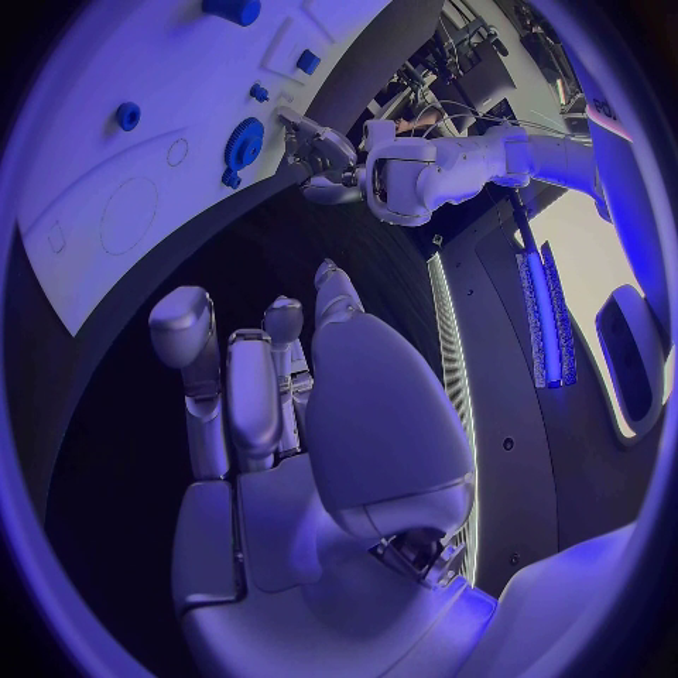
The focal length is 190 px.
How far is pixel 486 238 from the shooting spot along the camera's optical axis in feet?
5.383

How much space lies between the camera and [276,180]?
39.0cm

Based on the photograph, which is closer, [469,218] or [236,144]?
[236,144]

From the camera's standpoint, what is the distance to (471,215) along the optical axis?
1.916 meters

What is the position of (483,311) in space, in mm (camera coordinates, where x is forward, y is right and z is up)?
(1381, 1337, 196)

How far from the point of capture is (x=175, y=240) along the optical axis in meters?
0.200

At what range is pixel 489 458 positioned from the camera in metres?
0.895

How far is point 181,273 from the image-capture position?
9.72 inches

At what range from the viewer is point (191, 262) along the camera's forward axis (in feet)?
0.865

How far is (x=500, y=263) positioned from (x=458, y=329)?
72.9 cm

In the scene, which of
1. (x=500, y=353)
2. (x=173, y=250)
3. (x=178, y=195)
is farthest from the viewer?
(x=500, y=353)

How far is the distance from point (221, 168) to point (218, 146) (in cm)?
3.5

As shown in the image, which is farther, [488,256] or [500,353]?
[488,256]

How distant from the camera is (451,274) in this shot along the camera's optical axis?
1893 mm

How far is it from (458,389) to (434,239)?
1.663 metres

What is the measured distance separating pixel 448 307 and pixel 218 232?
78.50 inches

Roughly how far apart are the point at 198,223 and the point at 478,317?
1912mm

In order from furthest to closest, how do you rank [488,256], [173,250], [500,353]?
[488,256]
[500,353]
[173,250]

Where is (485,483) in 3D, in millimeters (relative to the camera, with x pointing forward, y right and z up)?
(842, 958, -735)

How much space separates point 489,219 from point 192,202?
2778mm

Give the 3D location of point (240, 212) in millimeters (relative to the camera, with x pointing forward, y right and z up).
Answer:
(347, -199, 217)

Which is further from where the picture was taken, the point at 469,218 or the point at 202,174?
the point at 469,218

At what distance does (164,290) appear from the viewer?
21.7 centimetres
